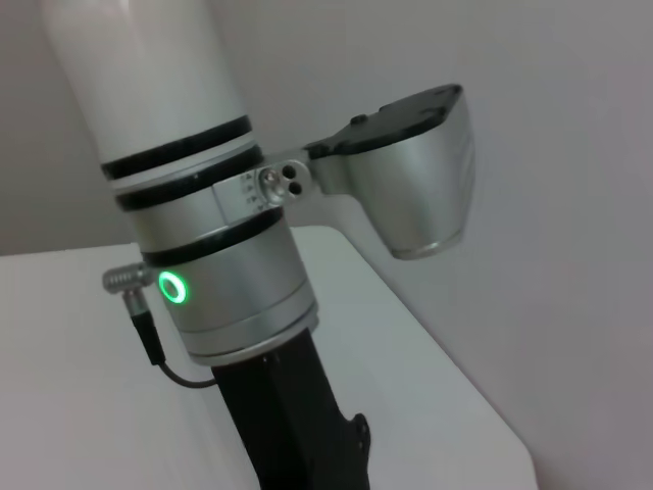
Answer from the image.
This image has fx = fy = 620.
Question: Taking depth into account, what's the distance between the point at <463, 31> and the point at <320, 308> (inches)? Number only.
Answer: 12.4

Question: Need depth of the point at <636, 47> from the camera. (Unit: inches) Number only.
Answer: 16.5

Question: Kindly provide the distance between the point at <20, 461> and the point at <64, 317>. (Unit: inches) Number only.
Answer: 6.5

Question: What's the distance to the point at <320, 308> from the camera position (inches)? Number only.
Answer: 26.7

